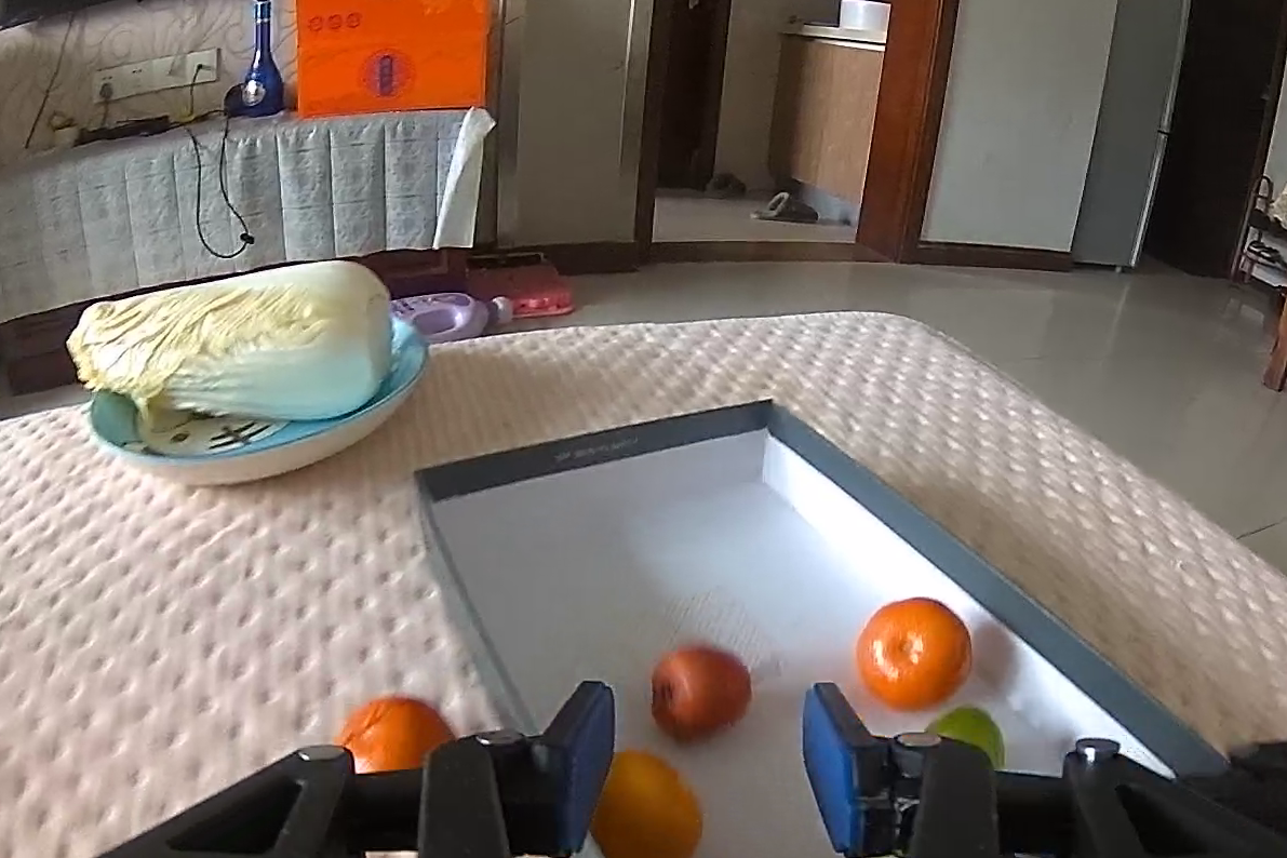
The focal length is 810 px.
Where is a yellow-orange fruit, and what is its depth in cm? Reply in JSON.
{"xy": [644, 812], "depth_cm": 20.4}
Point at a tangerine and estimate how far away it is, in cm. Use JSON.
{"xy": [913, 651], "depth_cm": 26.1}
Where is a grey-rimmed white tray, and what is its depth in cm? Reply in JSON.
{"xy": [961, 557], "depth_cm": 29.7}
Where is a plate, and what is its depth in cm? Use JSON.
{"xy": [279, 452], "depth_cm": 34.3}
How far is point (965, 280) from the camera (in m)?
2.67
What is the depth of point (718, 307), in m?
2.13
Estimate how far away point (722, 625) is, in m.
0.31
